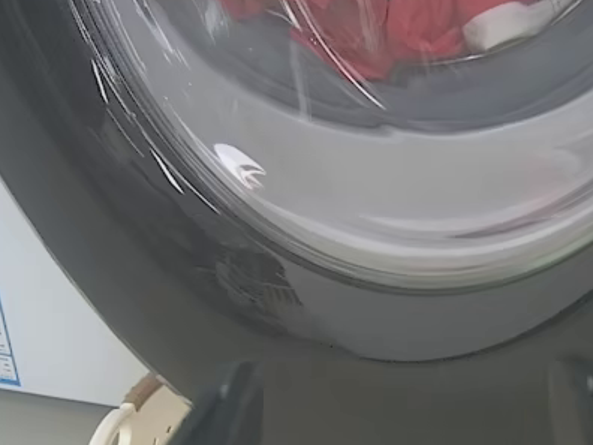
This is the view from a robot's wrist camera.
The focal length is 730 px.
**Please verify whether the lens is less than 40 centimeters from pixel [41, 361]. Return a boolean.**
false

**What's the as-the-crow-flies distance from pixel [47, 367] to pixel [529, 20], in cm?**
43.6 centimeters

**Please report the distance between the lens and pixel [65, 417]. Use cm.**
63.1 centimeters

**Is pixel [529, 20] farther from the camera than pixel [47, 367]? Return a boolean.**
false

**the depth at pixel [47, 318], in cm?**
55.9 centimeters

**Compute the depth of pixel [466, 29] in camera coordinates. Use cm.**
46.4 centimeters

